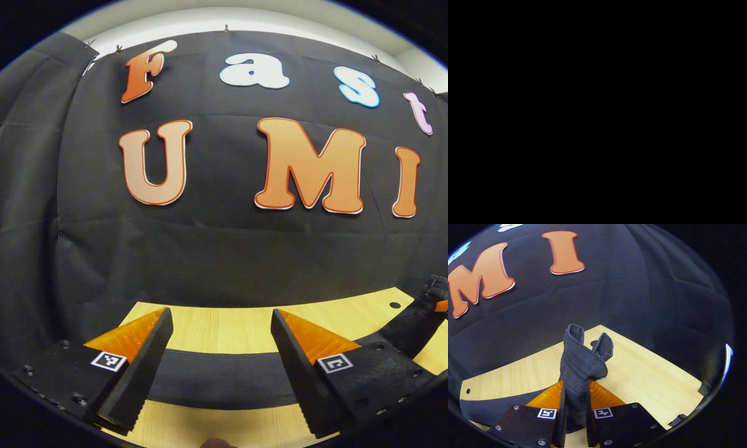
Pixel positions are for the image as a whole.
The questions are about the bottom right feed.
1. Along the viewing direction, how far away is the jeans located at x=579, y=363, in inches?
Looks like 4.8 in.
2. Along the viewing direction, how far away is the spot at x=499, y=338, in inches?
Looks like 12.9 in.
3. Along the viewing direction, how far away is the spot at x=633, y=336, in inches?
Looks like 30.5 in.
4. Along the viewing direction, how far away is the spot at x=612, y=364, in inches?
Looks like 15.4 in.
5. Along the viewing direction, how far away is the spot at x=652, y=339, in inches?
Looks like 30.9 in.
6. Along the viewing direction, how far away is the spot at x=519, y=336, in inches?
Looks like 15.2 in.
